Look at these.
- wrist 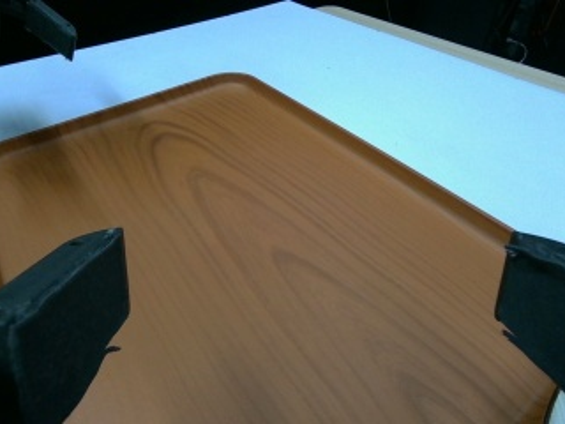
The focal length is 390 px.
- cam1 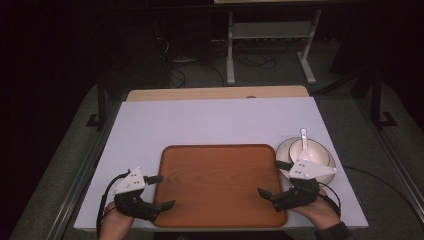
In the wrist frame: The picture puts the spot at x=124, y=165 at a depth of 31 cm.
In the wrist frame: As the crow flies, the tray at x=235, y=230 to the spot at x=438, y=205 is 14 cm.
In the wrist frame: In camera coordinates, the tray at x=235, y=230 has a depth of 25 cm.
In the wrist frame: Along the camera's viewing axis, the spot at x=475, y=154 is 31 cm out.
